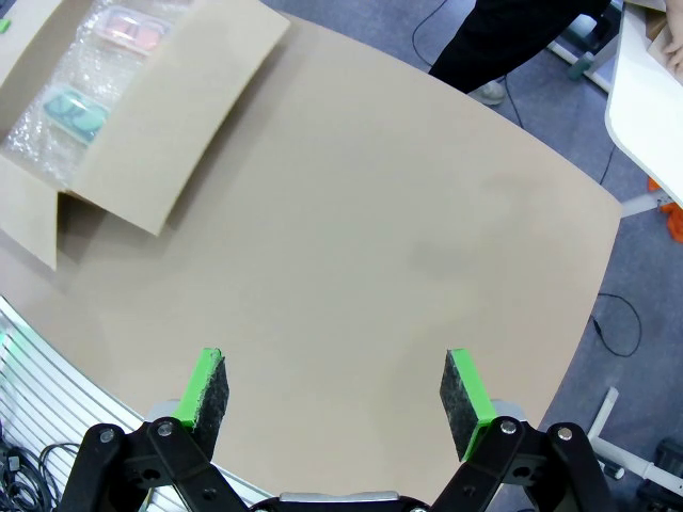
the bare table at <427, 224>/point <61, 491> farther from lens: point <61, 491>
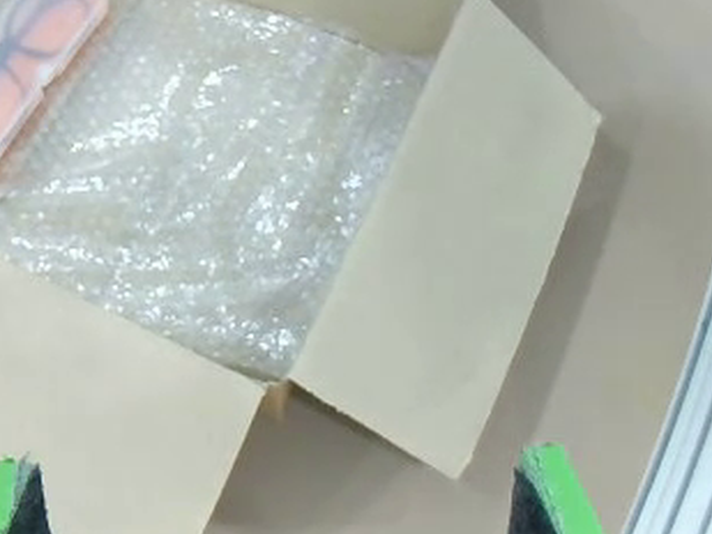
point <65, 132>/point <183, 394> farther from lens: point <65, 132>
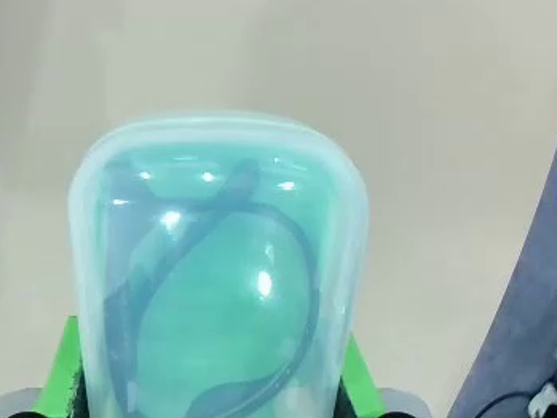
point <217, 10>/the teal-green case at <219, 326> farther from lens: point <217, 10>
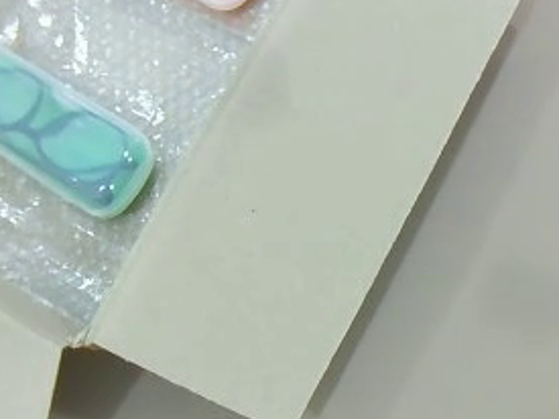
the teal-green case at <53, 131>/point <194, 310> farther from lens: teal-green case at <53, 131>
